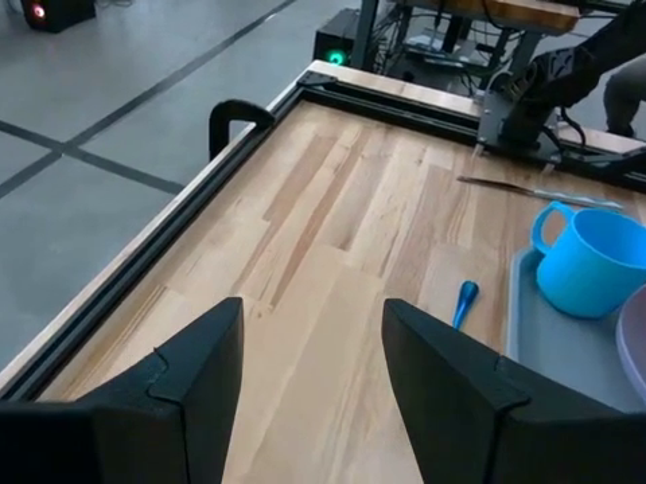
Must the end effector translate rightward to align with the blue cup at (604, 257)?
Yep

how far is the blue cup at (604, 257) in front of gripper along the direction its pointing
About 11.1 in

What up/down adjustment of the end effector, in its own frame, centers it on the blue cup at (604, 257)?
Down 3.7 in

